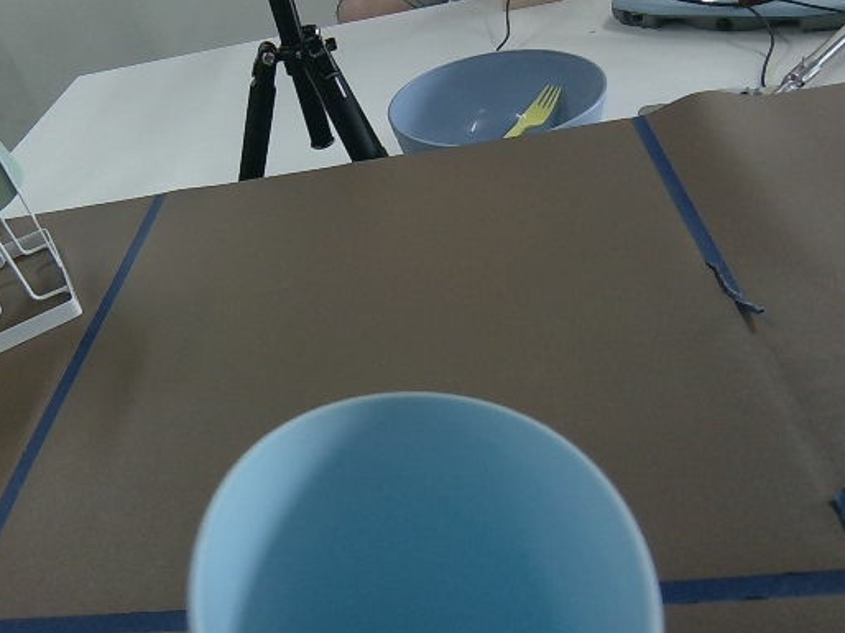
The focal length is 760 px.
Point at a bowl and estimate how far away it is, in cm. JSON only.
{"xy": [466, 102], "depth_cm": 76.1}
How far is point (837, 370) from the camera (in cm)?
36.6
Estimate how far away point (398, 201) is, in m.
0.570
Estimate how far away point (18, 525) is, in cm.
39.9
